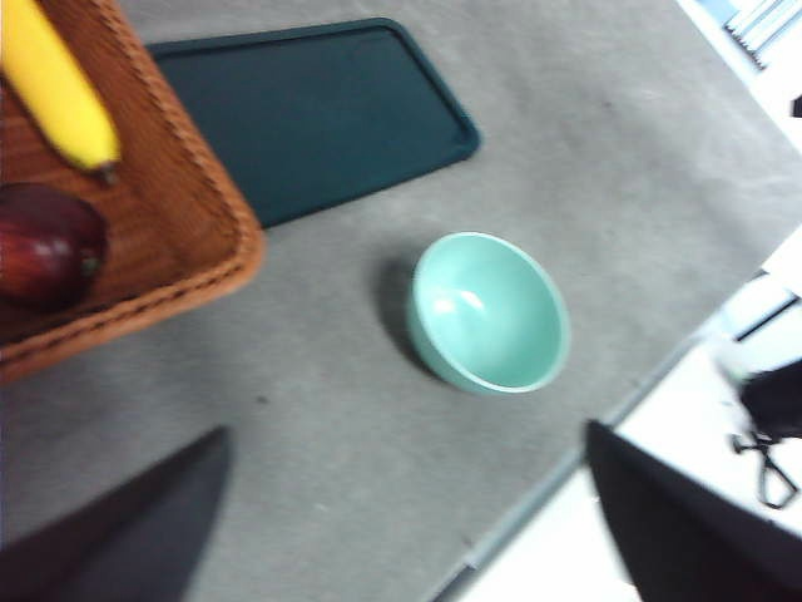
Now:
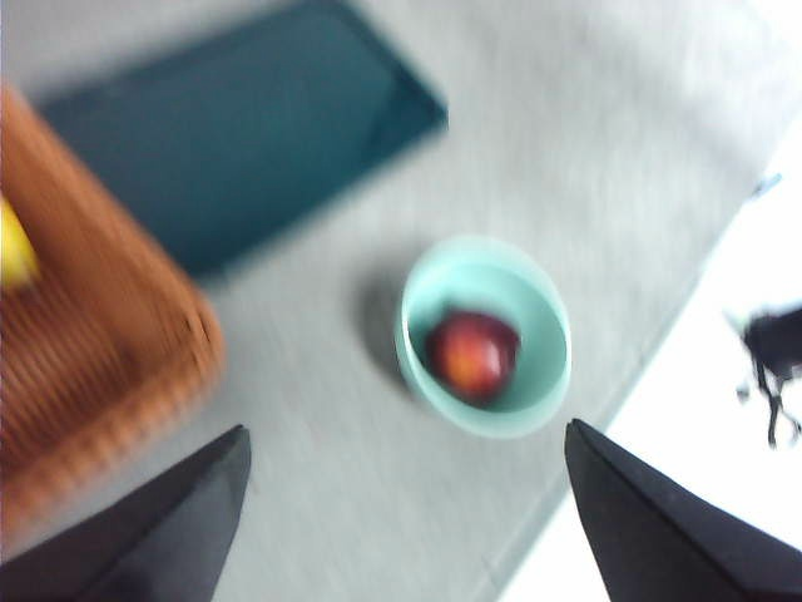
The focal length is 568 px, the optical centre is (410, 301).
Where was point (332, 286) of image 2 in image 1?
[359, 257]
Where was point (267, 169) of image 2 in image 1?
[320, 154]
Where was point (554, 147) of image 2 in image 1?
[572, 192]
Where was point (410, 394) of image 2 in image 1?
[415, 358]
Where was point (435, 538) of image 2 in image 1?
[420, 495]
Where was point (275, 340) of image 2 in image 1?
[302, 289]
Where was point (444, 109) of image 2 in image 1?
[477, 141]
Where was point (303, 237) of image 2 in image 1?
[341, 213]
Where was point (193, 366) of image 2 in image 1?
[235, 267]
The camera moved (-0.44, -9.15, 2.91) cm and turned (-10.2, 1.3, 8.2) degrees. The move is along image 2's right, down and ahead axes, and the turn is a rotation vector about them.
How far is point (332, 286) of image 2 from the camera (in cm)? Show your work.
Same point in image 1: (359, 257)
Lens distortion: small
Corrected for the turn = (359, 257) rotated by (10.2, -1.3, -8.2) degrees = (331, 162)
Parallax in y = 162 - 286 = -124 px
Pixels from centre = 162 - 301 = -139 px
Depth = (focal length · move down - pixels from centre · move ahead) / parallax = (568 · (-9.15) - (-139) · 2.91) / (-124) = (-5197.2 - (-404.49)) / (-124) = -4792.71 / (-124) = 38.7 cm
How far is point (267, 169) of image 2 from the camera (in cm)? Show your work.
Same point in image 1: (320, 154)
Lens distortion: small
Corrected for the turn = (320, 154) rotated by (10.2, -1.3, -8.2) degrees = (272, 56)
Parallax in y = 56 - 169 = -113 px
Pixels from centre = 56 - 301 = -245 px
Depth = (focal length · move down - pixels from centre · move ahead) / parallax = (568 · (-9.15) - (-245) · 2.91) / (-113) = (-5197.2 - (-712.95)) / (-113) = -4484.25 / (-113) = 39.7 cm
